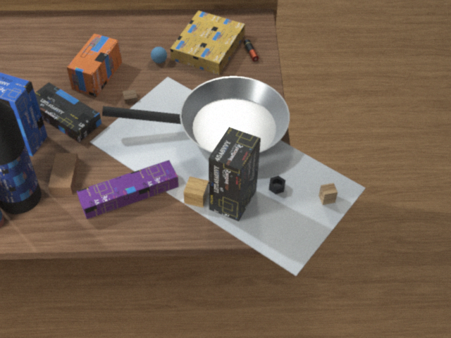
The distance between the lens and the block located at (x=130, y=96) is 151 centimetres.
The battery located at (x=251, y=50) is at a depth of 161 centimetres.
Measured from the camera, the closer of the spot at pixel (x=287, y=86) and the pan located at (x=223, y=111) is the pan located at (x=223, y=111).
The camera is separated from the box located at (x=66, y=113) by 145 centimetres.
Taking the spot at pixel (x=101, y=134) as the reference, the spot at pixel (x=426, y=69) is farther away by 135 centimetres.
